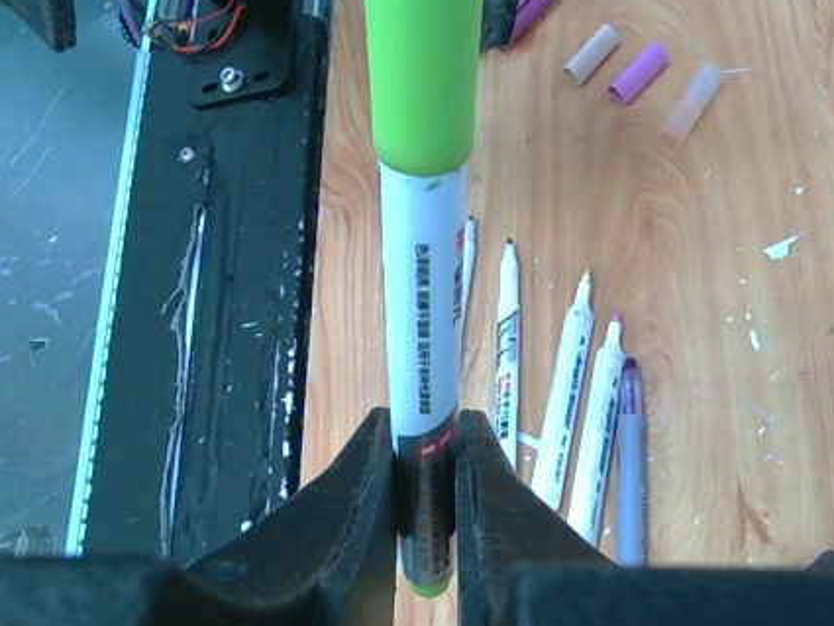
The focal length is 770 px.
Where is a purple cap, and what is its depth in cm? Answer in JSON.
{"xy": [628, 85], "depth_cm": 36.4}
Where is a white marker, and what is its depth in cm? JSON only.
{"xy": [579, 320], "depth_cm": 33.7}
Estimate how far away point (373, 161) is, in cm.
40.9
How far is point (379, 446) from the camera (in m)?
0.121
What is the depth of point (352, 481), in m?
0.103
